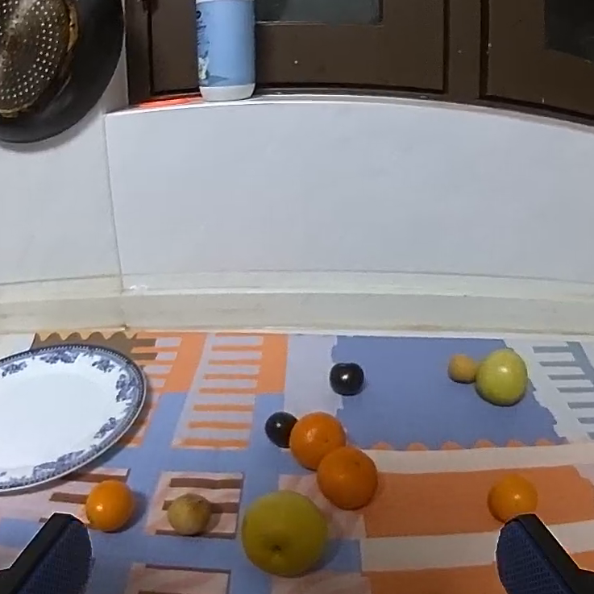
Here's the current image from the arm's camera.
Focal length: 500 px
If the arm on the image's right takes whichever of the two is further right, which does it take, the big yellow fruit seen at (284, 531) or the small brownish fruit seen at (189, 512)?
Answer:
the big yellow fruit
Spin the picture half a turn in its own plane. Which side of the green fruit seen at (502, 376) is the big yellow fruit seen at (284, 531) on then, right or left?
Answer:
right
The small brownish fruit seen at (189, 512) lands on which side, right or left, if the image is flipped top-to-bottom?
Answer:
left
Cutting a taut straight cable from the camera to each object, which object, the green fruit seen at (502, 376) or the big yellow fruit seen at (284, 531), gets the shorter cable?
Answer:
the big yellow fruit
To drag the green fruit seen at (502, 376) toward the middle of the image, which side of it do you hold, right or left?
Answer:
left
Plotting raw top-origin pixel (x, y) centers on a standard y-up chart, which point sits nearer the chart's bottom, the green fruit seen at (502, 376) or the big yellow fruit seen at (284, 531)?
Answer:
the green fruit
